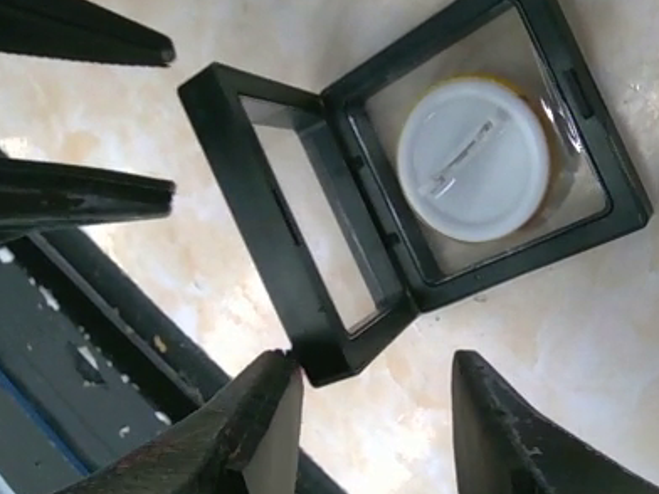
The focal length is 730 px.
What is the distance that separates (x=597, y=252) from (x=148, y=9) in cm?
16.9

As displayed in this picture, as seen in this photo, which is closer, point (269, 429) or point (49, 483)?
point (269, 429)

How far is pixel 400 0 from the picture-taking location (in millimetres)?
198

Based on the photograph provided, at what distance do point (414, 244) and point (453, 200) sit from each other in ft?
0.069

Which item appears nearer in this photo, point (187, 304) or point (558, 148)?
point (558, 148)

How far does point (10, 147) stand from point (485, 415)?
27.2cm

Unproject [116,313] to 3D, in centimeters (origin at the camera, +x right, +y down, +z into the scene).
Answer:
(-8.7, 2.8, 30.7)

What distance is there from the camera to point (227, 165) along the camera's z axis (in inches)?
5.92

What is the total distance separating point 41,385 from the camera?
0.340 m

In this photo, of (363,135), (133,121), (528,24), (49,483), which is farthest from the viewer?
(49,483)

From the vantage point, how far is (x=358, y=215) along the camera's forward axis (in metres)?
0.205

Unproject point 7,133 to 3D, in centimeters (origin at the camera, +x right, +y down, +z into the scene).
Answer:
(-13.3, -4.7, 31.5)

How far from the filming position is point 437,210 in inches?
7.59

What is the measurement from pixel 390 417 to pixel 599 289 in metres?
0.083

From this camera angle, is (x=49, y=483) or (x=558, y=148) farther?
(x=49, y=483)

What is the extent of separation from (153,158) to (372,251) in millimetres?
104

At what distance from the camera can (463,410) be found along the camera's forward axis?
12.5 cm

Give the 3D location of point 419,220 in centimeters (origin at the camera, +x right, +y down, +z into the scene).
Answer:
(2.6, -0.7, 20.6)

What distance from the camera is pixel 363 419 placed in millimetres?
239

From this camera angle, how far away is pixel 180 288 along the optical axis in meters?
0.276

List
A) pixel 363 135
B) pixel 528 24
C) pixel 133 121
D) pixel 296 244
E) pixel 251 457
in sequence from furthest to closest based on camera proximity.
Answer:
1. pixel 133 121
2. pixel 363 135
3. pixel 528 24
4. pixel 296 244
5. pixel 251 457

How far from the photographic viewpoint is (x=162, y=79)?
25.7 centimetres

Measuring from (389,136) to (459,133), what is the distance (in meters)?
0.028
